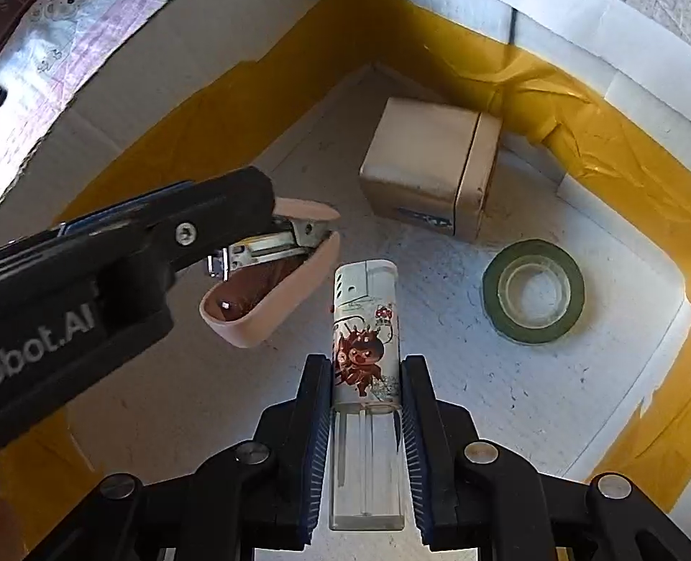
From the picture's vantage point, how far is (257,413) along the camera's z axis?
21.2 centimetres

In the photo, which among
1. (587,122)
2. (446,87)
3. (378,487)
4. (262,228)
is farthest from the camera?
(446,87)

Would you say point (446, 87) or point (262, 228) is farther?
point (446, 87)

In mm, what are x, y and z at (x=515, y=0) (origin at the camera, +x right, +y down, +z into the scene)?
(54, -90, 114)

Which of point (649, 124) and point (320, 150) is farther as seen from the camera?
point (320, 150)

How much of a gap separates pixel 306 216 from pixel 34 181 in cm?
10.4

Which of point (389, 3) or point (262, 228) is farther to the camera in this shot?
point (389, 3)

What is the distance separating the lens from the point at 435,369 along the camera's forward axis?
19.7cm

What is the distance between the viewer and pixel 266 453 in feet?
0.260

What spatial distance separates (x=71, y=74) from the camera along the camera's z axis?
1.051 ft

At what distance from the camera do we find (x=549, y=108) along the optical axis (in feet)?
0.507

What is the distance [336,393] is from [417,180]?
0.094 meters

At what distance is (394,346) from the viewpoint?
0.121 metres

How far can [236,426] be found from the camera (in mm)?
213

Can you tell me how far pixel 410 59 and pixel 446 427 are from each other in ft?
0.567

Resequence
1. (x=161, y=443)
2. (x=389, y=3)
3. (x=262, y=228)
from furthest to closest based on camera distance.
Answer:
(x=161, y=443)
(x=389, y=3)
(x=262, y=228)

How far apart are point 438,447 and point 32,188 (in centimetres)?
15.8

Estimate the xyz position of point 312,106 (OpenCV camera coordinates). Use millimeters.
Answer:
(-19, -94, 227)

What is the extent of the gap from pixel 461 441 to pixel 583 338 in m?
0.131

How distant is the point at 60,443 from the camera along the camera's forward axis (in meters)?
0.215

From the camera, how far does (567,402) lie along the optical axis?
179 mm

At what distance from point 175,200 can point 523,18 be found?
0.124m

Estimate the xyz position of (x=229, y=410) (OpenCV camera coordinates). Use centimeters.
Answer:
(-5.9, 6.7, 21.5)
